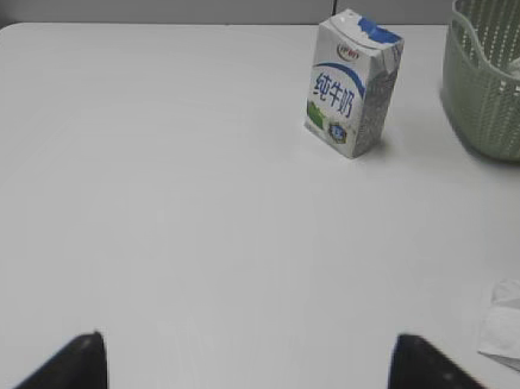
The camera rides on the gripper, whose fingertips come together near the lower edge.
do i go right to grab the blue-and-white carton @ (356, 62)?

Yes

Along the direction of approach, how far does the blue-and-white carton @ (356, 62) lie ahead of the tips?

About 37.9 centimeters

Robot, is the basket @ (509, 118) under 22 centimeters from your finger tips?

No

